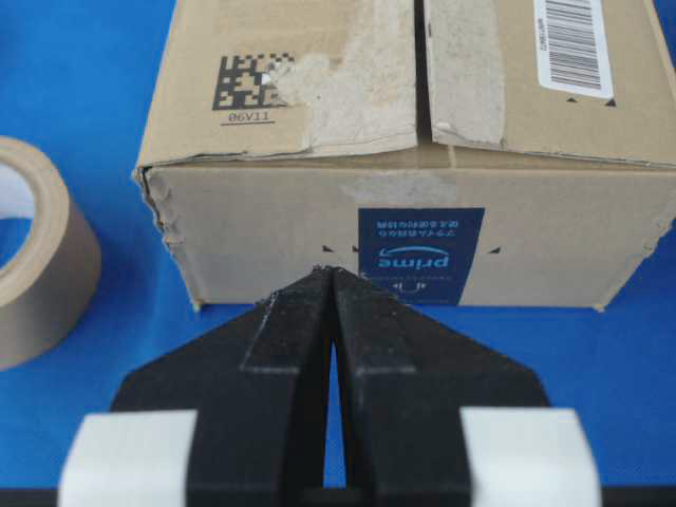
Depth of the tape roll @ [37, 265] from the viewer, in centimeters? 28.2 centimeters or so.
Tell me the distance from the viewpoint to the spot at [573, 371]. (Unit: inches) I'd estimate 12.6 inches.
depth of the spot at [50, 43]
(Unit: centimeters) Estimated at 43.4 centimeters.
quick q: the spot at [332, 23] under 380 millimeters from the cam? yes
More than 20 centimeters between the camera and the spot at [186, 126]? yes
